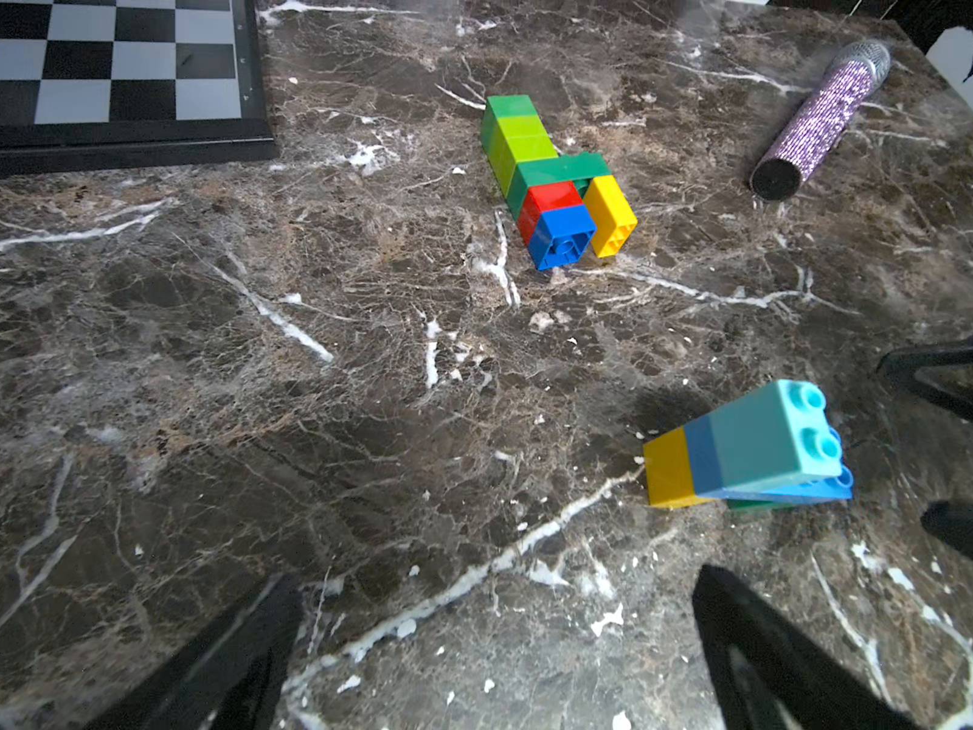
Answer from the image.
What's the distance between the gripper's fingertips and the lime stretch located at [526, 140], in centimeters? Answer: 25.4
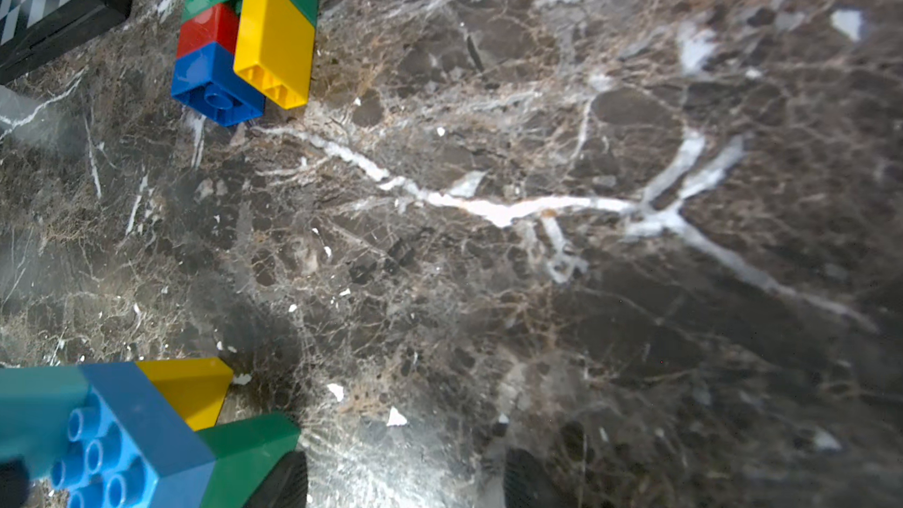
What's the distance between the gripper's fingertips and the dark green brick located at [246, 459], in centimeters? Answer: 6.8
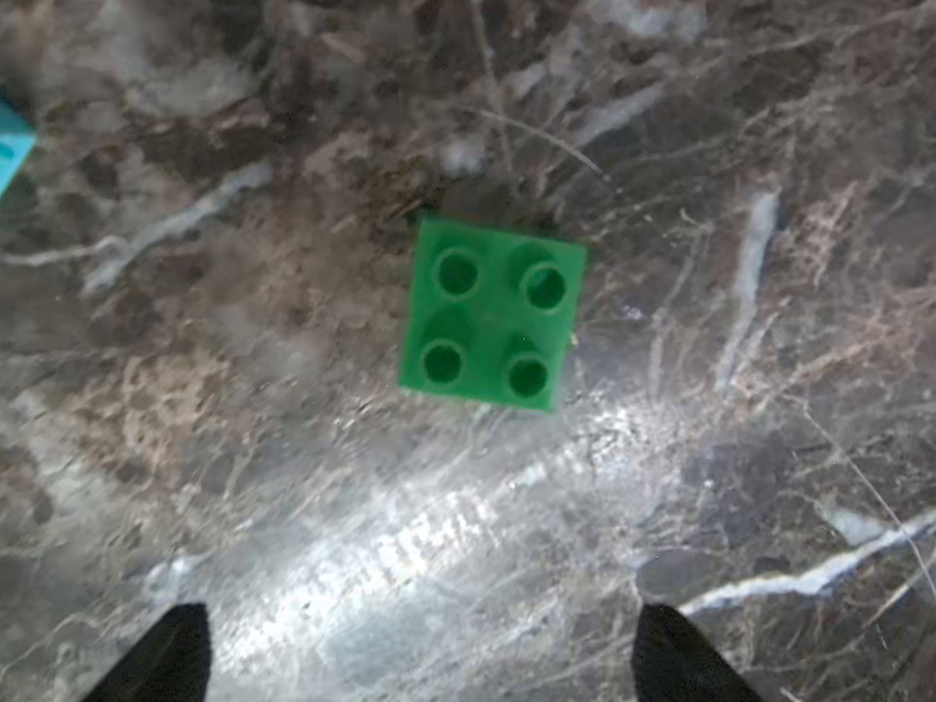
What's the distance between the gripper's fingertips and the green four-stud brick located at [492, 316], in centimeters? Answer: 5.2
